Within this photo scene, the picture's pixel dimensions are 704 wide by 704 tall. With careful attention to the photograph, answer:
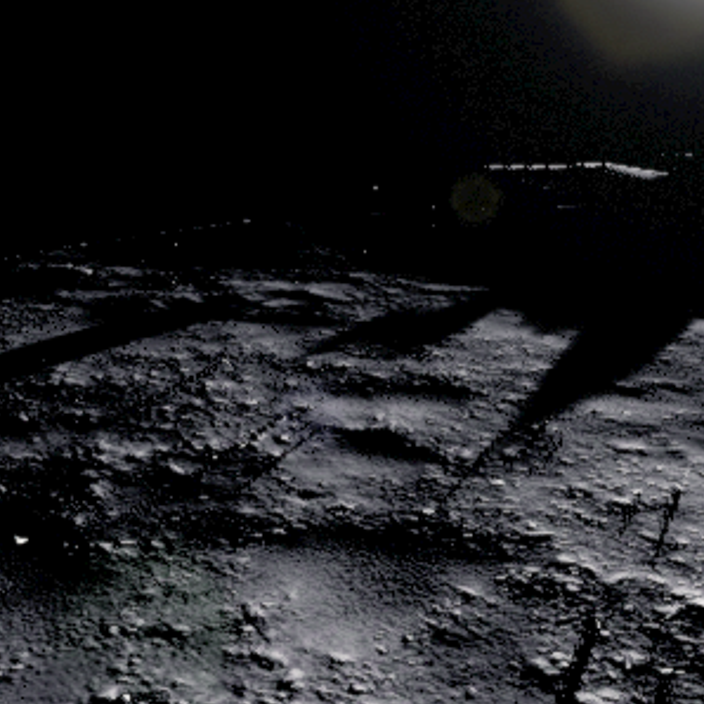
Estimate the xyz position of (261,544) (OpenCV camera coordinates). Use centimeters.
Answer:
(-39, 84, 342)

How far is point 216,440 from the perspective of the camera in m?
4.61

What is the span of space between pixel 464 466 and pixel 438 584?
125 centimetres

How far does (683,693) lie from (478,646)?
0.66 meters

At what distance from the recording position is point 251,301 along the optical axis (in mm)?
8242

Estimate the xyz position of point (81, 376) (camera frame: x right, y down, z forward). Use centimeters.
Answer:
(-197, 17, 576)

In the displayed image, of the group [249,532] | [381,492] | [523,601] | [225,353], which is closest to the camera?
[523,601]

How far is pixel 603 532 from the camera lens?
340 centimetres

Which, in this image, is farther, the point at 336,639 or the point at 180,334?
the point at 180,334

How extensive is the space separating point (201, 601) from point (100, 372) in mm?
3253

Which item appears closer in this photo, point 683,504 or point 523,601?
point 523,601

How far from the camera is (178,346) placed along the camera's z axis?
6.53 meters

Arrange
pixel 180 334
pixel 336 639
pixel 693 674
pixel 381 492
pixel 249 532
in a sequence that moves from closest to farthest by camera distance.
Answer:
pixel 693 674 → pixel 336 639 → pixel 249 532 → pixel 381 492 → pixel 180 334

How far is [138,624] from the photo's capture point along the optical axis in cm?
286

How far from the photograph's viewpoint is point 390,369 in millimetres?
5927

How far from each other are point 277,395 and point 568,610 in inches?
114

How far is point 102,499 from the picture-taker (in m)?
3.92

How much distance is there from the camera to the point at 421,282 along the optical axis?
9.44 metres

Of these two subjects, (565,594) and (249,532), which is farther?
(249,532)

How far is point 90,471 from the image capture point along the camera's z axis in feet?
13.9

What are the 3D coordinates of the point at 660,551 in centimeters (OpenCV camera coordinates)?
(132, 85, 321)

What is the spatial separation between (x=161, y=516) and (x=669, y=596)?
228 cm

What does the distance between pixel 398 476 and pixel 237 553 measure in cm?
109
